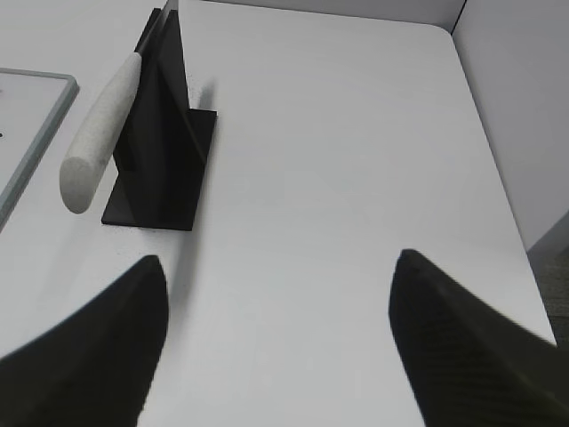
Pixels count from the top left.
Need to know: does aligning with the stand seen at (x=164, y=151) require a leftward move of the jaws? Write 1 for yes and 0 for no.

1

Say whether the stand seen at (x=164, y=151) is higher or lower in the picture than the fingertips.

The stand seen at (x=164, y=151) is higher in the picture.

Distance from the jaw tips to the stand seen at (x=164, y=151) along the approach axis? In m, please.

0.275 meters more.

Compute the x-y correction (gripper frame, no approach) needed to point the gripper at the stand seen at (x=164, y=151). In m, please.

It's 0.100 meters left and 0.052 meters down in the gripper's frame.

